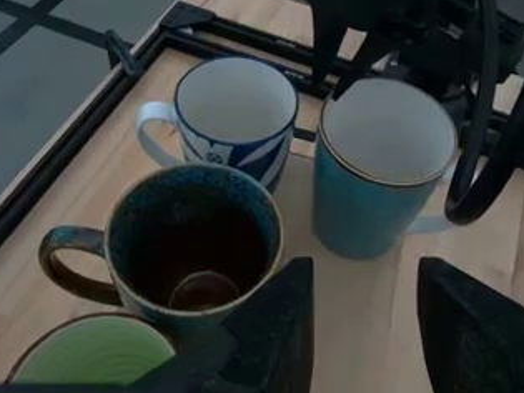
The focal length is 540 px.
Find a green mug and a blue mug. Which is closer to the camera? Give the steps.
Green mug: at (105, 347), depth ≈ 27.5 cm
Blue mug: at (390, 132), depth ≈ 36.3 cm
Comparison: 27.5 < 36.3
Answer: green mug
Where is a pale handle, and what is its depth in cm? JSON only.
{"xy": [157, 112], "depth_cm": 37.0}
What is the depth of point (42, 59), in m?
1.794
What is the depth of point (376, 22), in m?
0.304
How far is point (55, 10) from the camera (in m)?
1.955
